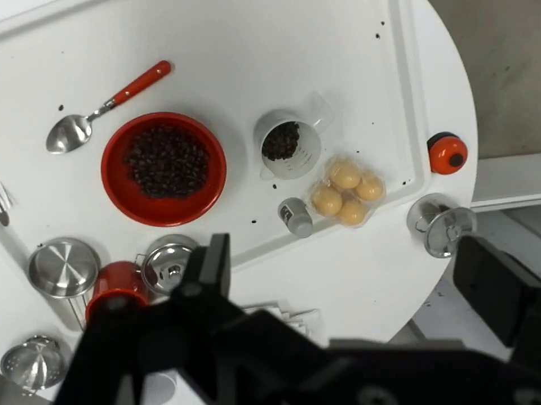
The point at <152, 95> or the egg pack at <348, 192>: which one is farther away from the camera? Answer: egg pack at <348, 192>
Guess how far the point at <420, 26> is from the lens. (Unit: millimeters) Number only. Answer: 601
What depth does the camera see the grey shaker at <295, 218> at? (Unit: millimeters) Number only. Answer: 650
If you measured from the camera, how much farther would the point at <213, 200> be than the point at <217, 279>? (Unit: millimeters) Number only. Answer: 475
